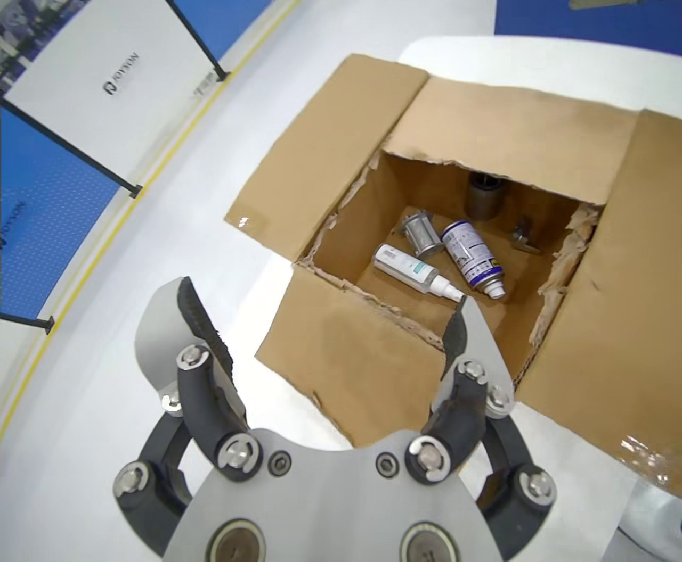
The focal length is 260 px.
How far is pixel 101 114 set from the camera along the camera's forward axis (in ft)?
6.190

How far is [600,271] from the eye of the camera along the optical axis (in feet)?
0.600

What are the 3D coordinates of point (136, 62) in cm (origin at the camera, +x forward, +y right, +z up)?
(190.5, -158.9, 184.0)

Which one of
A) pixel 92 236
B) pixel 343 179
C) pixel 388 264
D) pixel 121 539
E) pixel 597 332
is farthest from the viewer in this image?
pixel 92 236

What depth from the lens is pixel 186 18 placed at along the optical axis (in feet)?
6.596

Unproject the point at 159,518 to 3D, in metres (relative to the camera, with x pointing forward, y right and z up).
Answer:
(0.070, -0.051, -0.069)

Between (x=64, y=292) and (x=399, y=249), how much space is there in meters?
3.093

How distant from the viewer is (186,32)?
2063mm

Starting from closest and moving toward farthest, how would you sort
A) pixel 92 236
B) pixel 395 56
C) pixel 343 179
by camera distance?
1. pixel 343 179
2. pixel 395 56
3. pixel 92 236

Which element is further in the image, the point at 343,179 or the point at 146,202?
the point at 146,202

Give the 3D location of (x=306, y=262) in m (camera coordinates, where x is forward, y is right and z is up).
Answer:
(0.297, -0.028, 0.029)

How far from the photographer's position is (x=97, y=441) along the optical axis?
1488mm

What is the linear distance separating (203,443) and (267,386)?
1.205 ft

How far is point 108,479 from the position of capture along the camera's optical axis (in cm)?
136.5

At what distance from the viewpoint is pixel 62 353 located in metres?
1.931

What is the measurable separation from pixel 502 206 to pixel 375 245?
0.641 feet

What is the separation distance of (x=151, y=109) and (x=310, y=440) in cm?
295.8

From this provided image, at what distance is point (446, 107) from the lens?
0.932 feet

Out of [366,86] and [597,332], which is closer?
[597,332]

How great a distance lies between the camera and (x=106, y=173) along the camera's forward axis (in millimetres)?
2081

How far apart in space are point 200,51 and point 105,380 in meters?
2.881

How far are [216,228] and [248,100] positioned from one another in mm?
1281

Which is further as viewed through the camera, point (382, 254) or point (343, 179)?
point (382, 254)
